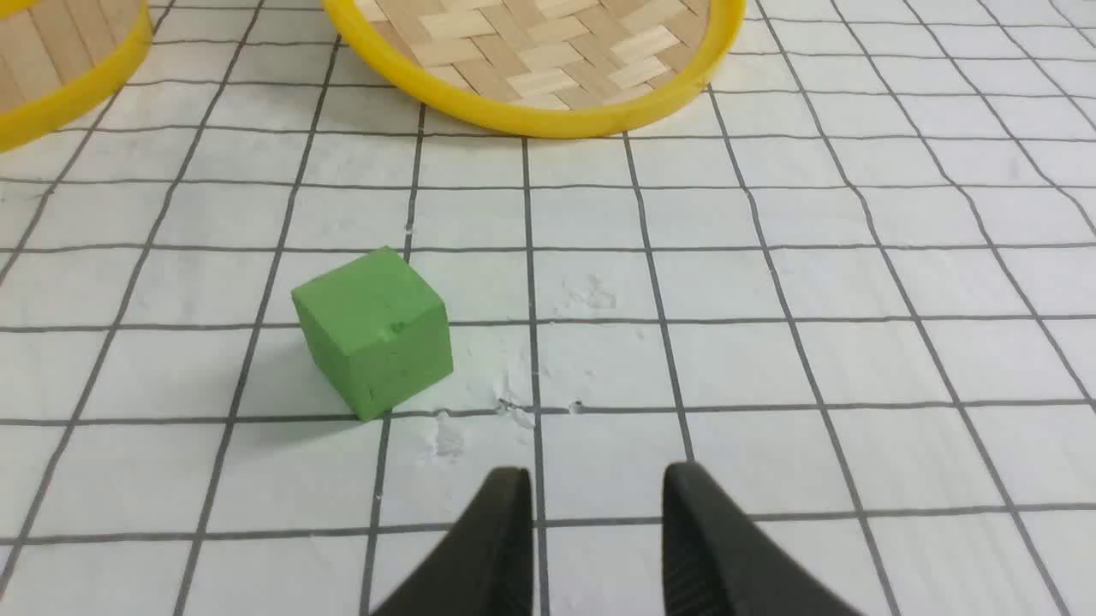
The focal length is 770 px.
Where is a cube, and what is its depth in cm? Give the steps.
Position in the image: (371, 309)
Opposite edges: (341, 266), (414, 394)
Size in the image = √((414 - 341)² + (394 - 266)²) = 147 px
True size ≈ 4.7 cm
Depth = focal length × true size / size in the image = 770 × 4.7 / 147 = 24.6 cm
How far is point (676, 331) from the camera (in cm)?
28.1
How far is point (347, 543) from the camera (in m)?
0.219
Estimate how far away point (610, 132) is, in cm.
36.7
